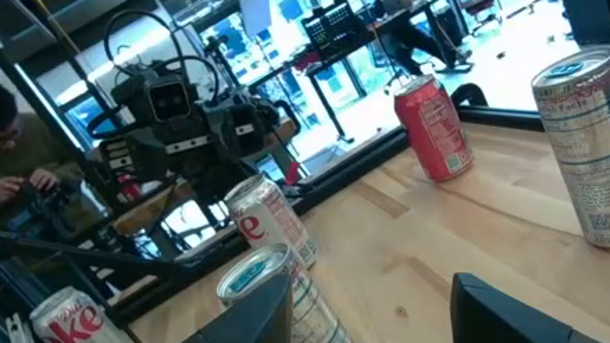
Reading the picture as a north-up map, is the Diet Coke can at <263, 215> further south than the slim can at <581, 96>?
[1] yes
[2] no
[1]
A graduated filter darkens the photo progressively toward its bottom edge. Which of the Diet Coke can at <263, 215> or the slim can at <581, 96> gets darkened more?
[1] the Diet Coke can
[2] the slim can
[1]
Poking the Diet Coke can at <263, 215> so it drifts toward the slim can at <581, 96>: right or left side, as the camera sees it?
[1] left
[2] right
[1]
